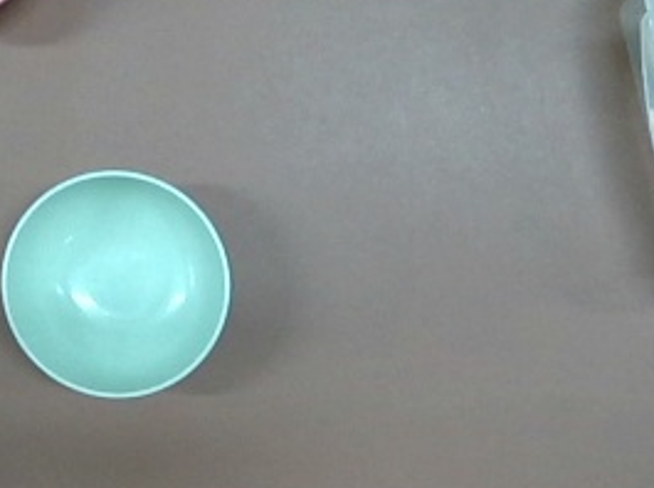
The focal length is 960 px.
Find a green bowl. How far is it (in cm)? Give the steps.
Pixel: (114, 267)
Edges: (35, 203), (195, 364)
Size in the image = √((195 - 35)² + (364 - 203)²) = 227 px
Real size ≈ 13.6 cm
Distance from the camera = focal length · real size / size in the image = 960 · 13.6 / 227 = 57.5 cm
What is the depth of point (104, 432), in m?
0.634
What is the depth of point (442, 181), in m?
0.603
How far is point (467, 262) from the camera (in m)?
0.610
